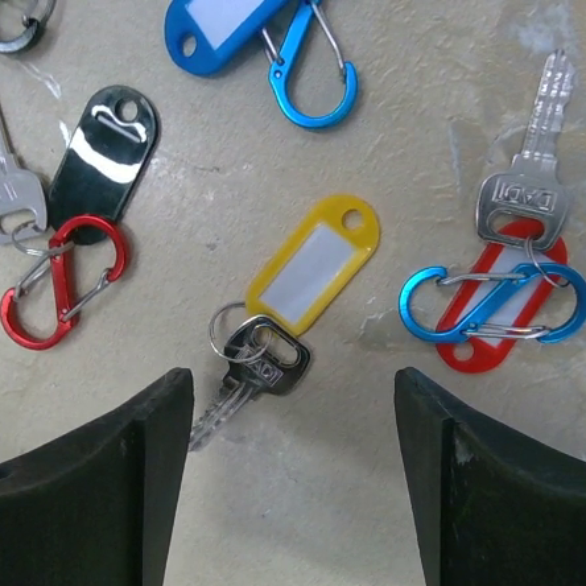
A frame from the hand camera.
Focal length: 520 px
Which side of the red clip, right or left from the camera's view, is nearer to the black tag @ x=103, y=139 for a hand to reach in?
right

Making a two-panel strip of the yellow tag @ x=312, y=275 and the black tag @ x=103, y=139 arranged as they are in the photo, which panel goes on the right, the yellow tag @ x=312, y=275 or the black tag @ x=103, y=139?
the yellow tag

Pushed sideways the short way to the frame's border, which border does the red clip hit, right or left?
left

